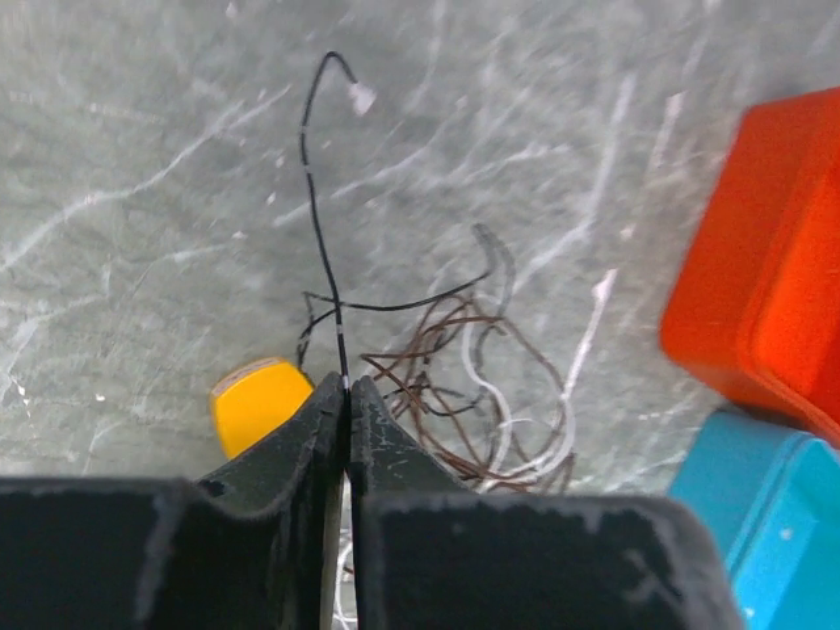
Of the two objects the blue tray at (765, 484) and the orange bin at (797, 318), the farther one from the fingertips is the orange bin.
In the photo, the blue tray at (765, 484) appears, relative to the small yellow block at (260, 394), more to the right.
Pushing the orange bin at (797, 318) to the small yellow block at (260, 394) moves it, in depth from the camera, closer
